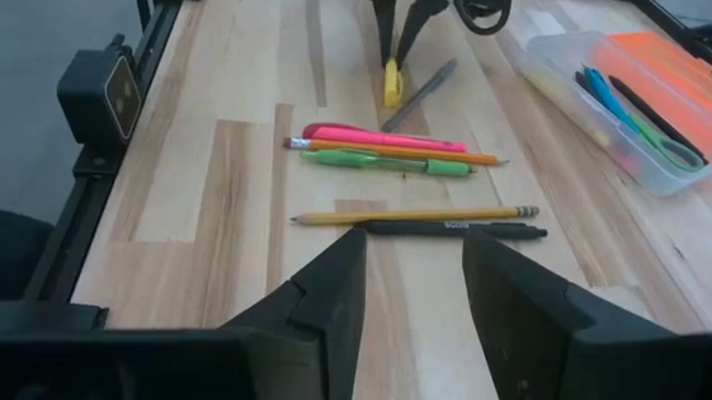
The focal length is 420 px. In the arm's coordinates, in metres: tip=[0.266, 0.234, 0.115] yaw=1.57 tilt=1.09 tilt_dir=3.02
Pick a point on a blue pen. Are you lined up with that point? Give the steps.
Blue pen: pixel (597, 81)
Going straight down, the gripper lands at: (337, 384)
Gap right in the picture ≈ 0.271 m
Gap up in the picture ≈ 0.324 m
Picture right, in the arm's axes = (cos(yaw), sin(yaw)) = (cos(1.57), sin(1.57)) = (0.001, 1.000)
Picture up, in the arm's axes = (-sin(yaw), cos(yaw)) = (-1.000, 0.001)
Move = gap right · picture right + gap up · picture up = 0.271 · (0.001, 1.000) + 0.324 · (-1.000, 0.001) = (-0.324, 0.271) m
Goal = tip + move = (0.266, 0.234) + (-0.324, 0.271) = (-0.058, 0.505) m
Length of the move = √((-0.324)² + 0.271²) = 0.422 m
Lined up (within 0.02 m)? 0.422 ≥ 0.02, so no
